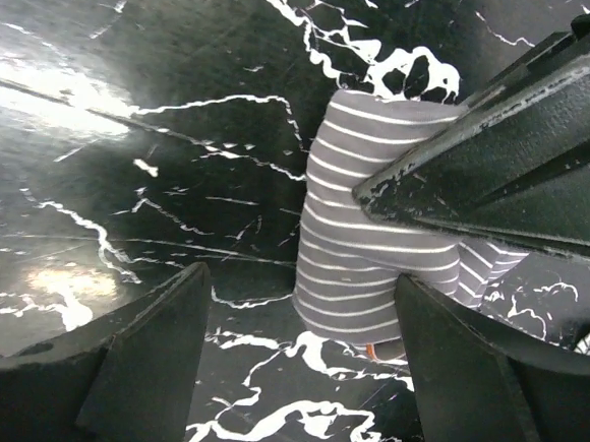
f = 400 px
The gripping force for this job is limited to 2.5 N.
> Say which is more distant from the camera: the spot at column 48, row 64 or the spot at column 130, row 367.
The spot at column 48, row 64
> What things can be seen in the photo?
A bundle of grey fabric with white stripes, a black marbled surface with white veins, and dark gripper fingers are in view.
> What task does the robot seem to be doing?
It seems to be handling a folded or rolled piece of striped fabric on a dark marbled surface.
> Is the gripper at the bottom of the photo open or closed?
The gripper is open, with a gap between its two dark fingers.
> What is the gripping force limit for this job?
2.5 N
